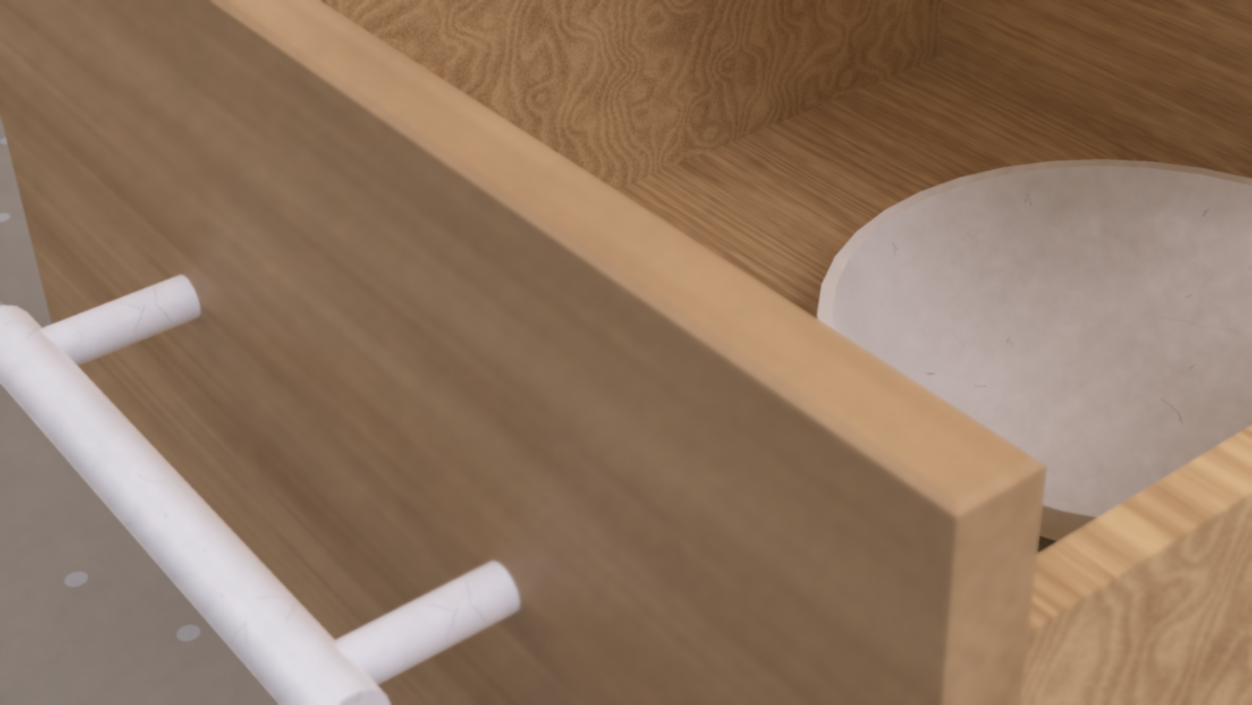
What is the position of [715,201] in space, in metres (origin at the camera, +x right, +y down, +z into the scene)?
(0.022, -0.038, 0.486)

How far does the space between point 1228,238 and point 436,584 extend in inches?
8.63

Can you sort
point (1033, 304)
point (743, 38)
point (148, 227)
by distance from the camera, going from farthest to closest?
point (743, 38) → point (1033, 304) → point (148, 227)

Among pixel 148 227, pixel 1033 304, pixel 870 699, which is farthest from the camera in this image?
pixel 1033 304

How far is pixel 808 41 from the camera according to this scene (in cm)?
51.2

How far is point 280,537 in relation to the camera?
13.67 inches

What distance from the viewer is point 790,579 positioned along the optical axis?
0.686 ft

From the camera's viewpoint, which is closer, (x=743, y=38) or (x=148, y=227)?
(x=148, y=227)

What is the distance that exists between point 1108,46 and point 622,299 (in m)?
0.313

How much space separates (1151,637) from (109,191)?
21.1 centimetres

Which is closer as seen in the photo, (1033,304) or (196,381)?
(196,381)

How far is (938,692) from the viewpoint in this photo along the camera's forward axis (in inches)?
7.63

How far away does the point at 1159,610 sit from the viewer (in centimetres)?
21.9

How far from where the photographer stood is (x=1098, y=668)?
21.6 cm

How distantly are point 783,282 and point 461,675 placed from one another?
180 mm

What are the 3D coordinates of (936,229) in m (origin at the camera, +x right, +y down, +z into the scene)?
(0.068, -0.027, 0.429)

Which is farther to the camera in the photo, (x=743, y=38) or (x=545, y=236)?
(x=743, y=38)

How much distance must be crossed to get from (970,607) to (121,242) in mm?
215

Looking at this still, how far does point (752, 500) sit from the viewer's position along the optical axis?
0.686 ft

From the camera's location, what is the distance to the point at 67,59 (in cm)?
34.3

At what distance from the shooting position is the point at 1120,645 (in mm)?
217

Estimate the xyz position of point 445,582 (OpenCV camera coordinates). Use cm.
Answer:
(-2.7, 3.4, 29.1)

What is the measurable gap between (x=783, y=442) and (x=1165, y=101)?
318mm
